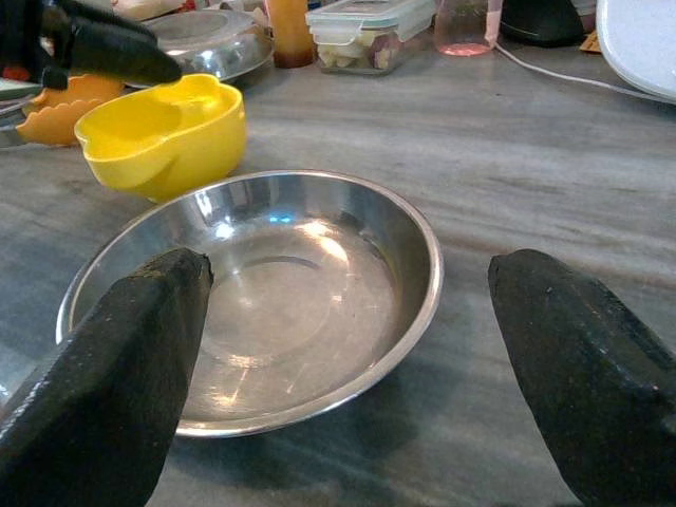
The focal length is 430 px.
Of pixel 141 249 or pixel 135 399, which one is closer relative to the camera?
pixel 135 399

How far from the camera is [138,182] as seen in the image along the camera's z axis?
0.24 metres

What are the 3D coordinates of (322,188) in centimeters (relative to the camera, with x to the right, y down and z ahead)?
(-0.7, -3.3, 24.3)

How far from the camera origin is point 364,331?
0.19 metres

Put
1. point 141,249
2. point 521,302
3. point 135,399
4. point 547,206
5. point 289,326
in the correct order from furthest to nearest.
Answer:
point 547,206
point 141,249
point 289,326
point 521,302
point 135,399

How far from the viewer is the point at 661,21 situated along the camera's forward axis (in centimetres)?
31.9

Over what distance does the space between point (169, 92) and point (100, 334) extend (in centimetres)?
31.0

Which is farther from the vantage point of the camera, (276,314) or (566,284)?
(276,314)

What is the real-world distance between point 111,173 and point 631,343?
9.57 inches

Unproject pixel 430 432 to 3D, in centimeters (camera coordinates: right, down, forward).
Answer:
(3.5, 6.8, 15.4)

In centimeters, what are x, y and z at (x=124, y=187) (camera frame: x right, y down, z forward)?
(-11.8, -3.3, 23.8)

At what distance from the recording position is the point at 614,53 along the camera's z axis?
334mm

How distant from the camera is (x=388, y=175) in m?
0.30

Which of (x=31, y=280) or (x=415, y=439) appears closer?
(x=415, y=439)

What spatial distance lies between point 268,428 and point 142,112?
0.28 meters

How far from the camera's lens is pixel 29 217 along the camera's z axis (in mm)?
313

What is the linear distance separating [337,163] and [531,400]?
0.26 m

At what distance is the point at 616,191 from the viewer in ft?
0.85

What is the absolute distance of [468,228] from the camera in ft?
0.80

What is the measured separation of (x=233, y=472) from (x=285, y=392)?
0.03 metres

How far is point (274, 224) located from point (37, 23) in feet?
0.49

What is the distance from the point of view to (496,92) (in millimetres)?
407

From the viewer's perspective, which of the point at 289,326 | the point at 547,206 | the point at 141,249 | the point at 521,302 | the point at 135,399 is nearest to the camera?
the point at 135,399
